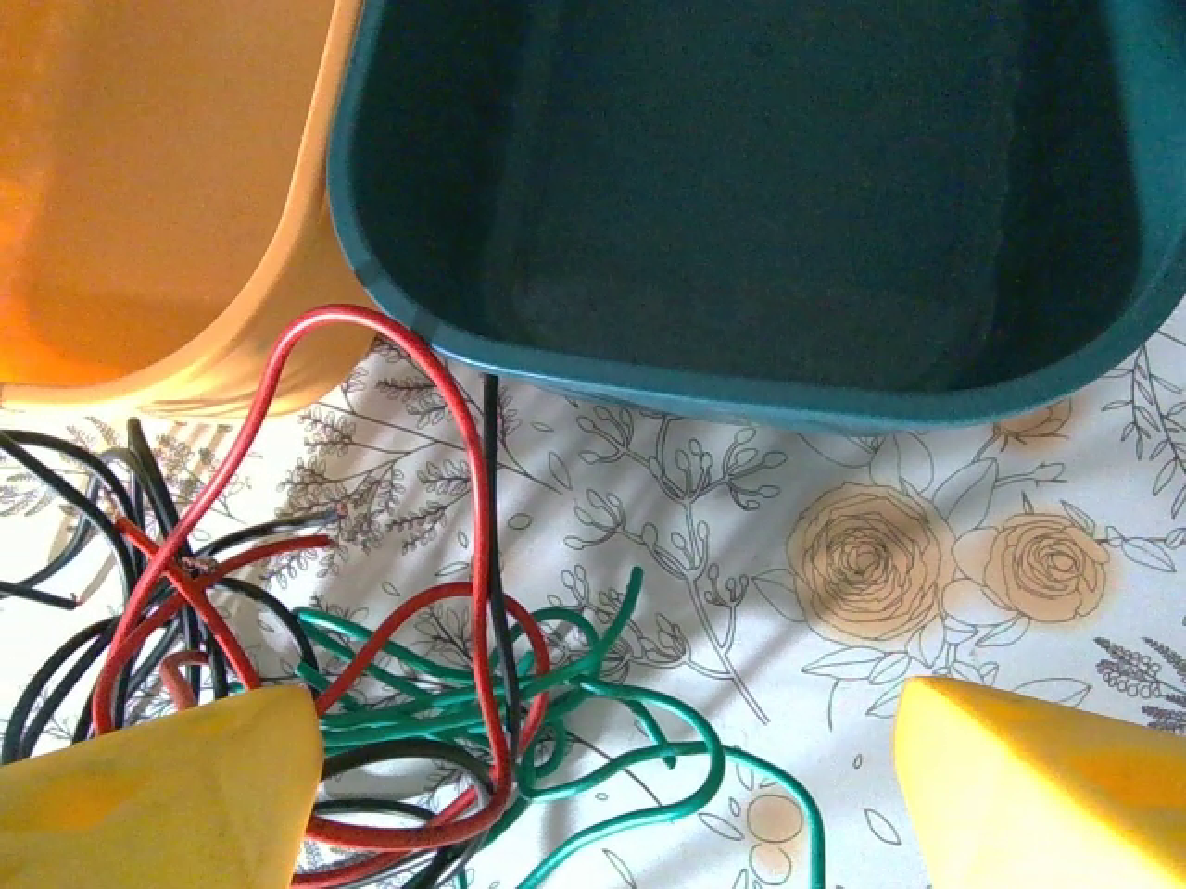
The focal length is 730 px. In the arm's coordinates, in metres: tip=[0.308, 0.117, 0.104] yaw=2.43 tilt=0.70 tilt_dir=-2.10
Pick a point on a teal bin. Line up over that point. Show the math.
Teal bin: at (740, 186)
Where the gripper would land: (661, 674)
Offset right in the image ≈ 0.027 m
Offset up in the image ≈ 0.129 m
Image right, in the arm's axes = (cos(yaw), sin(yaw)) = (cos(2.43), sin(2.43)) = (-0.757, 0.653)
Image up, in the arm's axes = (-sin(yaw), cos(yaw)) = (-0.653, -0.757)
Move = offset right × image right + offset up × image up = 0.027 × (-0.757, 0.653) + 0.129 × (-0.653, -0.757) = (-0.105, -0.080) m
New position = tip + move = (0.308, 0.117) + (-0.105, -0.080) = (0.203, 0.037) m
Distance to move = √((-0.105)² + (-0.080)²) = 0.132 m
Already lined up (within 0.02 m)? 0.132 ≥ 0.02, so no
